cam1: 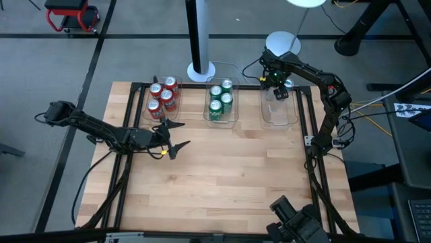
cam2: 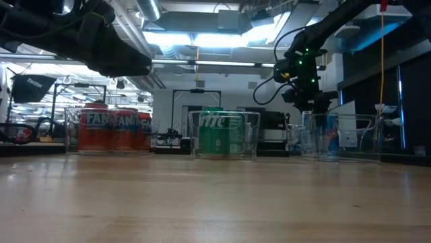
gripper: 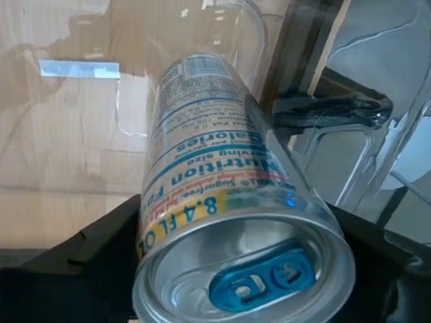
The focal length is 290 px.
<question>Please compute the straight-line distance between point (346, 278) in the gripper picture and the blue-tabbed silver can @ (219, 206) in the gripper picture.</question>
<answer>0.041 m</answer>
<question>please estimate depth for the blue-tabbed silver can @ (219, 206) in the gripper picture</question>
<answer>0.068 m</answer>
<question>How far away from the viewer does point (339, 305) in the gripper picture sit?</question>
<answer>0.083 m</answer>
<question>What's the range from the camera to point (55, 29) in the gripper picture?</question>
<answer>0.156 m</answer>
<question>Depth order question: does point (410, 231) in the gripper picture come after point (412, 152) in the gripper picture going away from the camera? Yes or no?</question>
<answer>yes</answer>
